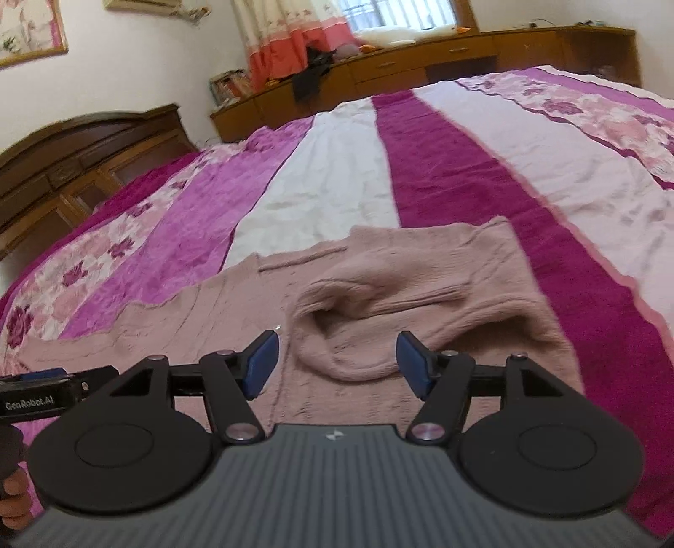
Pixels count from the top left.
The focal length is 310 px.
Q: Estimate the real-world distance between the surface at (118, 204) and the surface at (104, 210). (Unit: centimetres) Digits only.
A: 6.6
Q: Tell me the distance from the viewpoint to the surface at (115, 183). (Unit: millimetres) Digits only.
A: 1152
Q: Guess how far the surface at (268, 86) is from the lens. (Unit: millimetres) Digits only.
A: 2172
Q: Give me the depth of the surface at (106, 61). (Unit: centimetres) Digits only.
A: 118.9
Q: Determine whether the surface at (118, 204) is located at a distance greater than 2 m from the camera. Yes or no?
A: no
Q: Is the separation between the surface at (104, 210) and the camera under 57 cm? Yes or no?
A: no
